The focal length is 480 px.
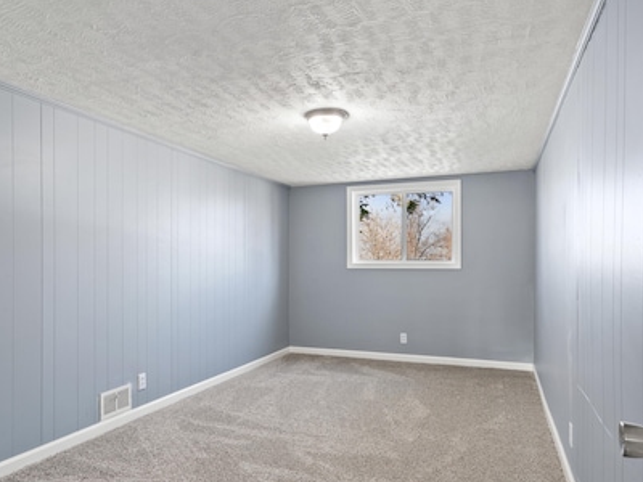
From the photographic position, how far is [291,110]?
339 centimetres

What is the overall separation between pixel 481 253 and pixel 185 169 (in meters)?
3.57

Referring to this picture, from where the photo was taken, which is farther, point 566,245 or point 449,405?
point 449,405

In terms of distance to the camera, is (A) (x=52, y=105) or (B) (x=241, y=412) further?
(B) (x=241, y=412)

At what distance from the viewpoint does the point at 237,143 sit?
14.1 feet

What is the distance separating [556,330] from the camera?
11.2 ft

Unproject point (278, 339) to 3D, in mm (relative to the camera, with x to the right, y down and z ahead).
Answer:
(-581, 1330, 6264)

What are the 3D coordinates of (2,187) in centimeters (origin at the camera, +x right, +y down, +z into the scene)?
(-194, -32, 280)

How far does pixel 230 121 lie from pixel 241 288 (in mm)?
2325

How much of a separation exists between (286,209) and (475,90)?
3840 mm

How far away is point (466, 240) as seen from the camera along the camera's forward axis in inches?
232

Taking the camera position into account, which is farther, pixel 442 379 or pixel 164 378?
pixel 442 379

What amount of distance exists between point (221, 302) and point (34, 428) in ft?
7.62

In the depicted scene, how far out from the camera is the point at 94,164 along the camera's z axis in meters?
3.48

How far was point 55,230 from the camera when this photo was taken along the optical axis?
124 inches

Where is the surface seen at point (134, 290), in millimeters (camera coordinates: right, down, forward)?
(-1549, 407, 3816)

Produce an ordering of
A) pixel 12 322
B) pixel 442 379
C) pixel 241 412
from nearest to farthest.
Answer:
pixel 12 322 → pixel 241 412 → pixel 442 379

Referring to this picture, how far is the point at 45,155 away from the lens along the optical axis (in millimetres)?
3109

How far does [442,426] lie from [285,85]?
275 centimetres

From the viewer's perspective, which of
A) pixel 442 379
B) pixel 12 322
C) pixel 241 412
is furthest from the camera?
pixel 442 379

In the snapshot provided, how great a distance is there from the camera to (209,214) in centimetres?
488

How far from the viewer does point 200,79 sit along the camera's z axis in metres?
2.85

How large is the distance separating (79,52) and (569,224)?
2867mm
